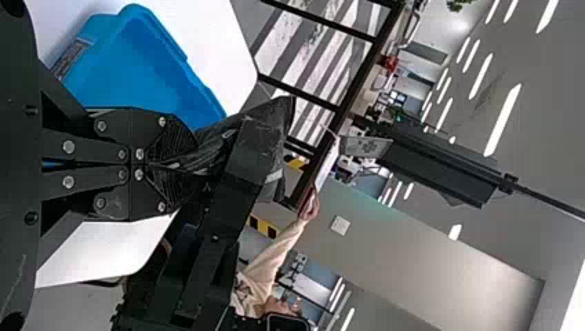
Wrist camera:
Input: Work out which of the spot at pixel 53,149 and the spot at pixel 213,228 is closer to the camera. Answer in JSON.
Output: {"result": "spot at pixel 53,149"}
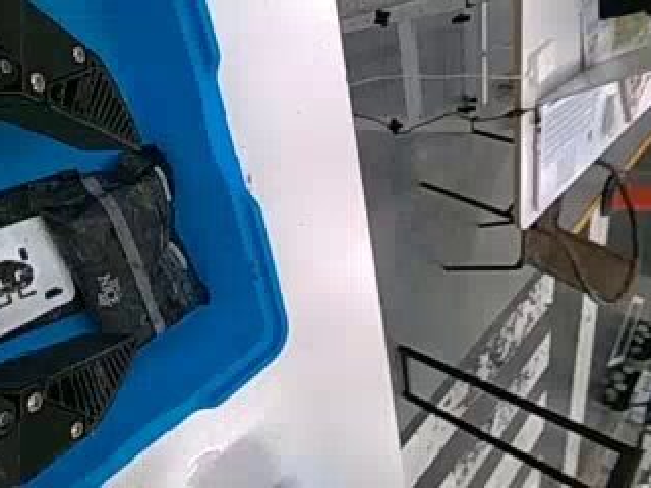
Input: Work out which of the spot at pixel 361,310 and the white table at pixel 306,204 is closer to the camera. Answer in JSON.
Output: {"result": "white table at pixel 306,204"}
